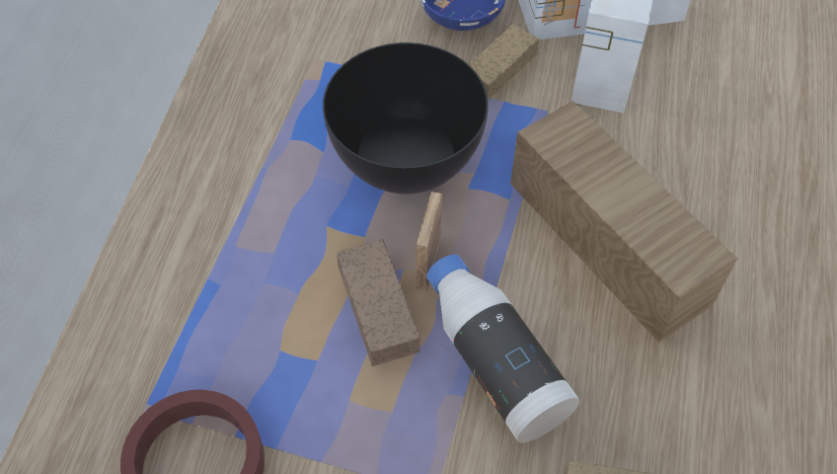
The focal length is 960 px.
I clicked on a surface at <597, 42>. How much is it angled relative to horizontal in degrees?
90°

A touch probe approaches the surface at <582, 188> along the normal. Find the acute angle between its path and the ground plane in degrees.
89°

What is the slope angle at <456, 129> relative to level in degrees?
56°

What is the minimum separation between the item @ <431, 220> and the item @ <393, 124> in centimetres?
1.9 centimeters

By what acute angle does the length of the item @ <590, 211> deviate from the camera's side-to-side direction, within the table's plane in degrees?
55°

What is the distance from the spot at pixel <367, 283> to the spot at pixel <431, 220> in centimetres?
7.0 centimeters

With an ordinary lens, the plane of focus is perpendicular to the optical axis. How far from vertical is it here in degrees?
57°

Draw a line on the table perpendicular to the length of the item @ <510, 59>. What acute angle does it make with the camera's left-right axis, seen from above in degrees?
40°

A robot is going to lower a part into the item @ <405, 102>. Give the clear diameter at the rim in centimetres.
12.9 centimeters

